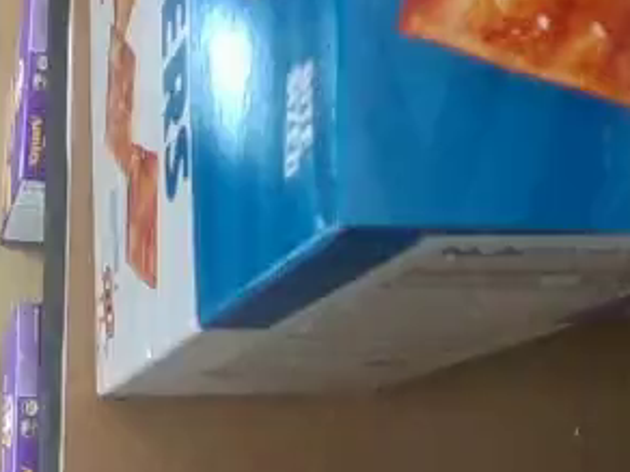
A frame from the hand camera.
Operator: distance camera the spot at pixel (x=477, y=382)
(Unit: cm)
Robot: 36.3 cm from the camera.
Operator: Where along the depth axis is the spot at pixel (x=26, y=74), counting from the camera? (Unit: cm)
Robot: Estimated at 82.0 cm.
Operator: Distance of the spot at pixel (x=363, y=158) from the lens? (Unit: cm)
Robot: That's 13.9 cm.
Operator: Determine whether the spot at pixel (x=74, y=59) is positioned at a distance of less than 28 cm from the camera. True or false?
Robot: false
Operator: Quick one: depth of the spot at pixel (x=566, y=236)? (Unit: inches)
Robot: It's roughly 5.7 in from the lens.
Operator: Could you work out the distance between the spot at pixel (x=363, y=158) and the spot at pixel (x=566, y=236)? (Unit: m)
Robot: Roughly 0.025 m in a straight line.
